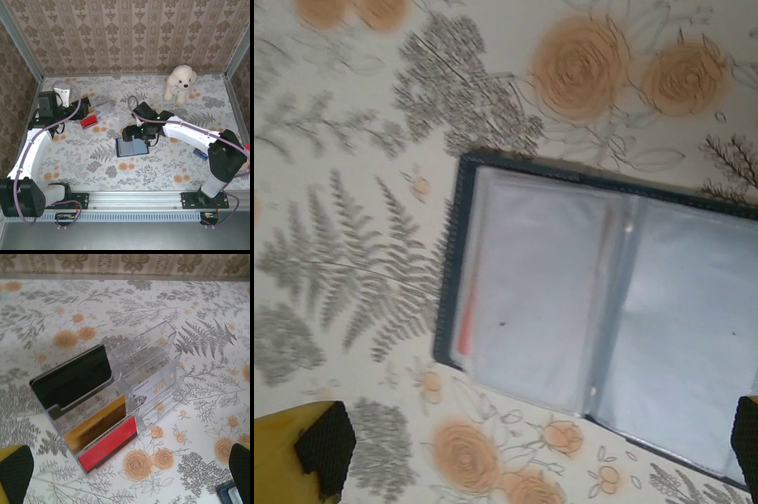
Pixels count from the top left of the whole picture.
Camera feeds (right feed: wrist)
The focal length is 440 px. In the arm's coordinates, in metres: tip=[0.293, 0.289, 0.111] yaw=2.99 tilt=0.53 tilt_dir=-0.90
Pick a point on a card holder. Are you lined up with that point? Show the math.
Card holder: at (646, 310)
Going straight down, the gripper lands at: (624, 324)
Error right in the picture ≈ 0.009 m
Error up in the picture ≈ 0.006 m
Picture right, in the arm's axes = (cos(yaw), sin(yaw)) = (cos(2.99), sin(2.99)) = (-0.989, 0.151)
Picture up, in the arm's axes = (-sin(yaw), cos(yaw)) = (-0.151, -0.989)
Move = error right × picture right + error up × picture up = 0.009 × (-0.989, 0.151) + 0.006 × (-0.151, -0.989) = (-0.010, -0.005) m
Goal = tip + move = (0.293, 0.289) + (-0.010, -0.005) = (0.283, 0.284) m
Length of the move = √((-0.010)² + (-0.005)²) = 0.011 m
Lined up (within 0.02 m)? 0.011 < 0.02, so yes
